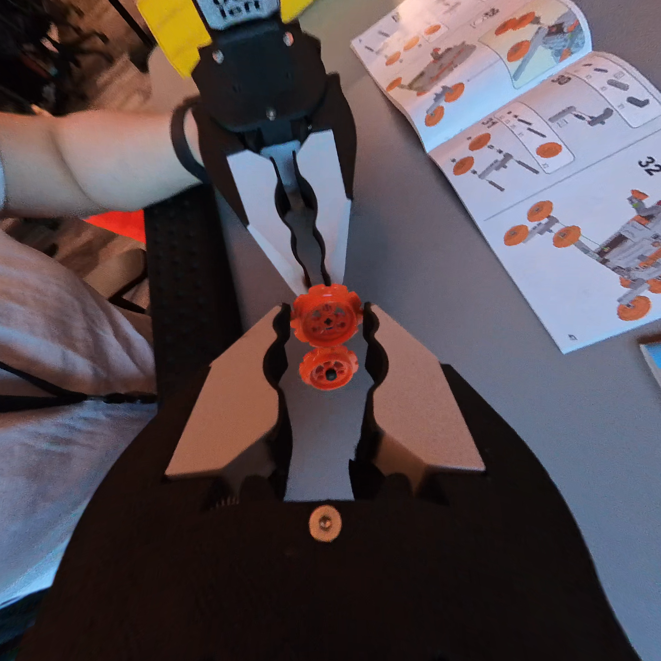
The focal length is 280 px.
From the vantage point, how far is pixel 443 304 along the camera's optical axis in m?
0.200

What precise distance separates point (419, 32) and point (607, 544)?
41.4 cm

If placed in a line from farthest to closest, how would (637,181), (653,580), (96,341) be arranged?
(96,341) → (637,181) → (653,580)

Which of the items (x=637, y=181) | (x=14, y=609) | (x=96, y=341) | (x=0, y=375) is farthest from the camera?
(x=14, y=609)

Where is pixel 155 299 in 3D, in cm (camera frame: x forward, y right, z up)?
(29.3, -18.5, 3.3)

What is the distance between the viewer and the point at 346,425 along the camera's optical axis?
0.207 metres

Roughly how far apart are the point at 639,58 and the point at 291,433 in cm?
35.8

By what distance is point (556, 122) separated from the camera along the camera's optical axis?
191 millimetres

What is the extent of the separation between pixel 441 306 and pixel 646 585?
0.171 metres

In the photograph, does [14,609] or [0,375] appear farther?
[14,609]

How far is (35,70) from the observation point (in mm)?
2309

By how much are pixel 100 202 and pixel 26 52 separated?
11.717 feet

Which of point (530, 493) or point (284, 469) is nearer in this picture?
point (530, 493)

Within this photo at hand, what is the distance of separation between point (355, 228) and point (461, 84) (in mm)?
133

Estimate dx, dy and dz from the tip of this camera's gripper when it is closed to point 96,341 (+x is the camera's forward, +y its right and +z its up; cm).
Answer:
(14.0, -24.5, -2.4)

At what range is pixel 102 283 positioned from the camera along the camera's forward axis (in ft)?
1.749

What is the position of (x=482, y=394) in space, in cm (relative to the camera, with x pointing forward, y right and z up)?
(17.8, 9.8, -4.1)

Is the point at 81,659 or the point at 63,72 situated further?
the point at 63,72

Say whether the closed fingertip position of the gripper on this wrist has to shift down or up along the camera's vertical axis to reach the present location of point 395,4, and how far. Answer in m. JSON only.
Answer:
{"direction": "up", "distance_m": 0.323}

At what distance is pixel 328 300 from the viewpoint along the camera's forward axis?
13.8cm

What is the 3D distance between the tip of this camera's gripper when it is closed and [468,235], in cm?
12.8

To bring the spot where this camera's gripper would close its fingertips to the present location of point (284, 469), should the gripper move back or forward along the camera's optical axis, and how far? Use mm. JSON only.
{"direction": "forward", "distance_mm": 62}

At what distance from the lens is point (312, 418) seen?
218mm

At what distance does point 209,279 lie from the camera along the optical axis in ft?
0.889

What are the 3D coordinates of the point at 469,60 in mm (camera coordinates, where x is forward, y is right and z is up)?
(218, 109, 212)

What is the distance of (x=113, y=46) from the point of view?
2.450 m

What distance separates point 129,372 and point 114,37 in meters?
3.873
